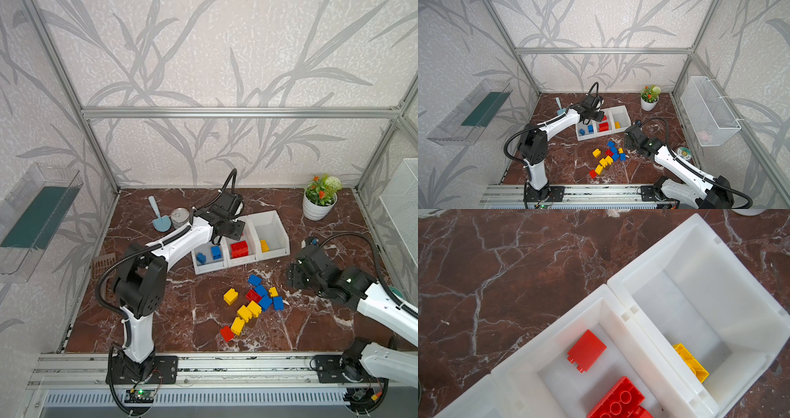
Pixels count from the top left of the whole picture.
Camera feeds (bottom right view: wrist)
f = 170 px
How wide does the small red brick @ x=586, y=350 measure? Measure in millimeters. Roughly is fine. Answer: 38
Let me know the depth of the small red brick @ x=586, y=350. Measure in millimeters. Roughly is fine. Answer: 201
